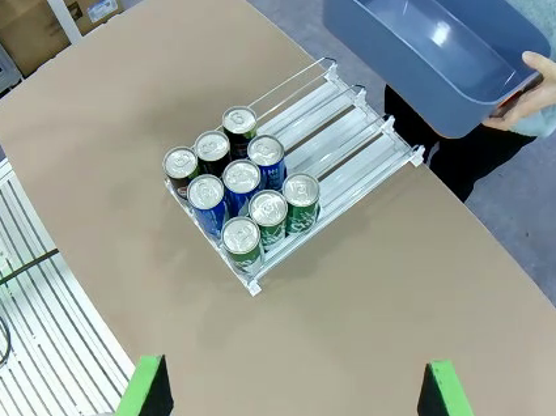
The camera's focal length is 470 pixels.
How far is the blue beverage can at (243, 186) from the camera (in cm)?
65.0
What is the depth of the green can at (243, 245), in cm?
62.7
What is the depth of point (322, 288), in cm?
73.5
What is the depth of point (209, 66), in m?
0.870
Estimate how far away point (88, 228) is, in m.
0.770
